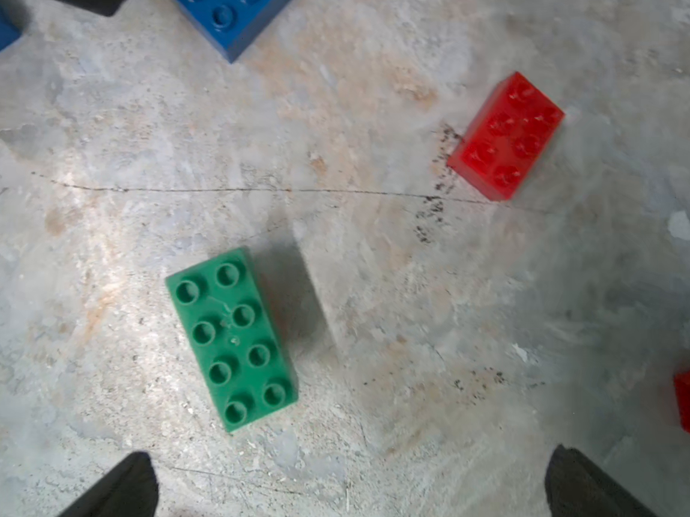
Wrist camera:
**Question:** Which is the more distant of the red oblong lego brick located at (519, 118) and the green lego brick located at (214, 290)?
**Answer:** red oblong lego brick

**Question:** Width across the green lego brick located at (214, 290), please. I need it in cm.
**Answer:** 3

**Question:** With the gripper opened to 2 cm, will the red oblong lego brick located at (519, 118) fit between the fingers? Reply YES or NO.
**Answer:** NO

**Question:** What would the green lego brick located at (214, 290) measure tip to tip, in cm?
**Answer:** 6

